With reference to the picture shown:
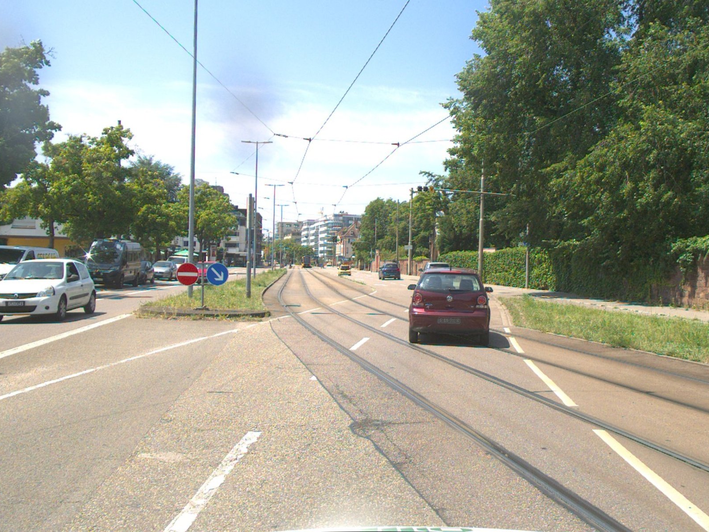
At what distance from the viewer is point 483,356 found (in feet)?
39.0

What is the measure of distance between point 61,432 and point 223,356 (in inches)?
207

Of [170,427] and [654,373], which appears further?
[654,373]

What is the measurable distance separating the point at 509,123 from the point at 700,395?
26.5 meters

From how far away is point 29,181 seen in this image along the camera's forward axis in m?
36.4

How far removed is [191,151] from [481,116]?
1622 cm

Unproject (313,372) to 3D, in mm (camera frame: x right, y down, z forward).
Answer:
(-559, 1395, 9871)

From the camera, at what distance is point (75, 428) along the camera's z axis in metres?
6.48

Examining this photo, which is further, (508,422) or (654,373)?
(654,373)

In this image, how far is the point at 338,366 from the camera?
10.6 meters

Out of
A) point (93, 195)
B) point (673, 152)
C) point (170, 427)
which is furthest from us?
point (93, 195)

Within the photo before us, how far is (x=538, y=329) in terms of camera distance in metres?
17.0

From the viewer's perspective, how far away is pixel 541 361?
37.7 ft

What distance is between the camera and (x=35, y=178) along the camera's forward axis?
119 ft

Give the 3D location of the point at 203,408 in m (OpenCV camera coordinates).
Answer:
(-1.55, 1.40, 7.44)

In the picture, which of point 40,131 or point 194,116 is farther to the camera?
point 40,131

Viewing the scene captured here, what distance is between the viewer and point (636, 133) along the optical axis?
27.2 m

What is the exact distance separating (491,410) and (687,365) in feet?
17.2

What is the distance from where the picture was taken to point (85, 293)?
18683mm

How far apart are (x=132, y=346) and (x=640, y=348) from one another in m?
9.13

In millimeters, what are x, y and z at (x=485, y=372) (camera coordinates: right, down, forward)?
(1889, 1460, 10247)

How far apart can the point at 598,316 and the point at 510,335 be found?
433 cm

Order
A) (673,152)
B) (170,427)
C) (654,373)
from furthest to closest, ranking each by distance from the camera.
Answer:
(673,152) → (654,373) → (170,427)
